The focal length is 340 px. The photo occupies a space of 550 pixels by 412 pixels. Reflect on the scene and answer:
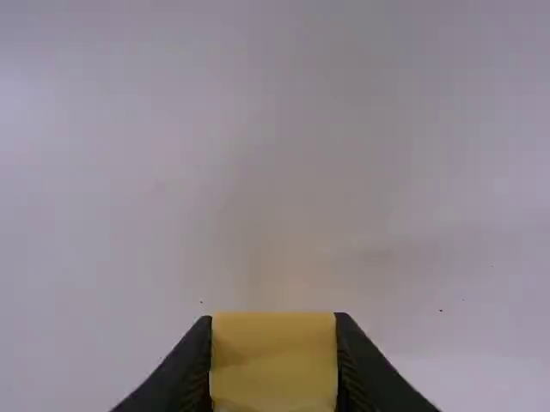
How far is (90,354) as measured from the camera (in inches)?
5.80

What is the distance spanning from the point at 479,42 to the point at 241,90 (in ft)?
0.23

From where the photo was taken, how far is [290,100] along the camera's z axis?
0.10 metres

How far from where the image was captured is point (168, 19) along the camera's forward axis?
9.7 centimetres

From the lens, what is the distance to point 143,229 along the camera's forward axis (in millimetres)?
123

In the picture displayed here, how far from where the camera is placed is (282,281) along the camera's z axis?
0.13 m

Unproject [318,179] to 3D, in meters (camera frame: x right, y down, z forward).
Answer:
(0.014, -0.010, 0.113)

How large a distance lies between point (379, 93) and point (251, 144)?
42 millimetres

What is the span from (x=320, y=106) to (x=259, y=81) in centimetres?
2.0

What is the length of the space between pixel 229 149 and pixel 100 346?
106mm

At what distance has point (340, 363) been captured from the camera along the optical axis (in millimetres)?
81

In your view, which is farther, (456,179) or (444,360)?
(444,360)

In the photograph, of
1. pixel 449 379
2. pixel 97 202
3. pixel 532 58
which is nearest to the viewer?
pixel 532 58

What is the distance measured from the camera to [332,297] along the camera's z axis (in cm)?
13.0

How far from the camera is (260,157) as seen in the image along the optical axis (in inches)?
4.36

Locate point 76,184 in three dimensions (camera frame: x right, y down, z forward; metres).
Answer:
(-0.070, -0.009, 0.118)

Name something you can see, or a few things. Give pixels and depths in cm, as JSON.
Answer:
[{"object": "square yellow block", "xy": [273, 360], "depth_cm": 8.3}]

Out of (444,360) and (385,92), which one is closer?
(385,92)
